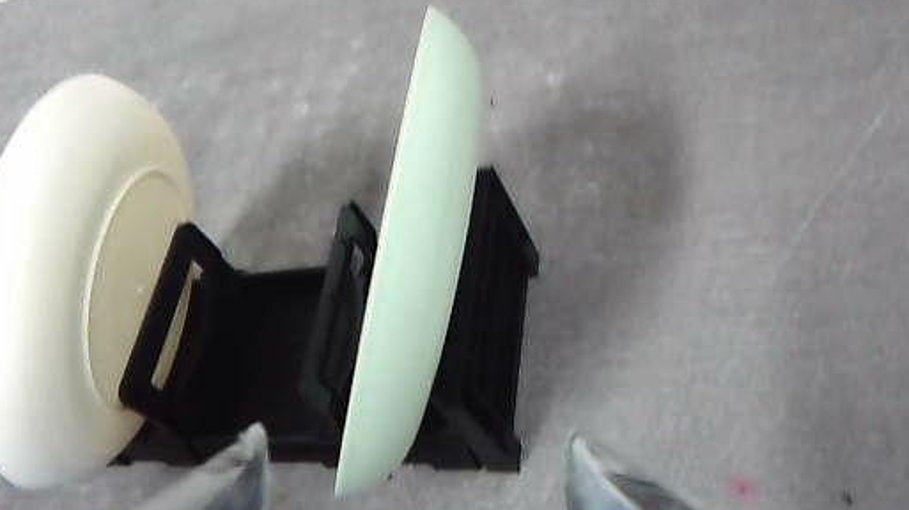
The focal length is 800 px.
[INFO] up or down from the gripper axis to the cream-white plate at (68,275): down
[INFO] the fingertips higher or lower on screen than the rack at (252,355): lower
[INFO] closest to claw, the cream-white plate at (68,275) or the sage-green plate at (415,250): sage-green plate
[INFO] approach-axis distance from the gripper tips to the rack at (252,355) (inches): 11.7
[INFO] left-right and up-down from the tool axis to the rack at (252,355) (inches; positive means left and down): 3.7, 4.8
